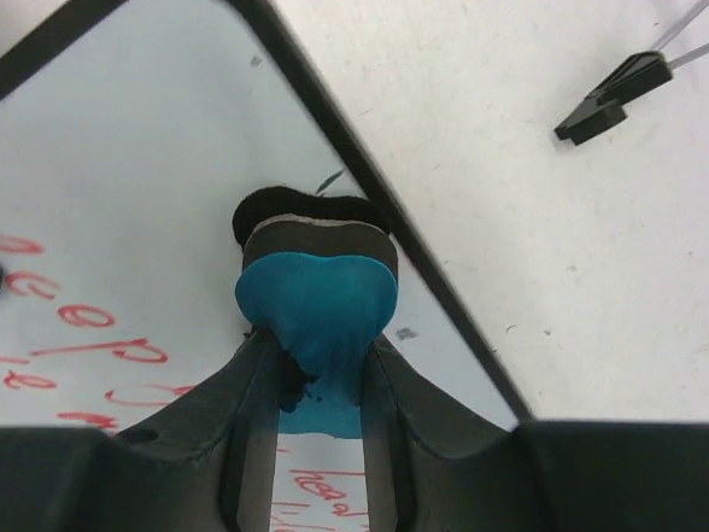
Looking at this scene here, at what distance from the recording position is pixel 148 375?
0.572ft

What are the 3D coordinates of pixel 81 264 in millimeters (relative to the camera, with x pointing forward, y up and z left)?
(138, 0, 74)

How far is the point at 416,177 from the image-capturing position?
1.031 ft

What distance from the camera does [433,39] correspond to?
303 millimetres

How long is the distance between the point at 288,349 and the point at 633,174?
1.034ft

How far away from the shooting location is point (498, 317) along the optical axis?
344 millimetres

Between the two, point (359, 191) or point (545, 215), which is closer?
point (359, 191)

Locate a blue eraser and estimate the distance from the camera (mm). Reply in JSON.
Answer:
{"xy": [315, 288], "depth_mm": 113}

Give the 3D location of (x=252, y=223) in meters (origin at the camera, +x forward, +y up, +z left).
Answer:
(0.128, 0.010, 0.025)

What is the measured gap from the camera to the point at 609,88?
323 millimetres

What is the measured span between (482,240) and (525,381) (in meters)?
0.104

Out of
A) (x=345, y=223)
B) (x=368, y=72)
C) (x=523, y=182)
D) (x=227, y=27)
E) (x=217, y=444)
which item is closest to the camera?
(x=217, y=444)

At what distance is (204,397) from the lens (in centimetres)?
9.1

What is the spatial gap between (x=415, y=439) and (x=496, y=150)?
28.1 cm

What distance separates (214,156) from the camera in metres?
0.117

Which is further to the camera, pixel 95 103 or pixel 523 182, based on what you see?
pixel 523 182

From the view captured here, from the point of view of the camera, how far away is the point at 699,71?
354 millimetres

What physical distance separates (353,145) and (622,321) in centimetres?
32.3
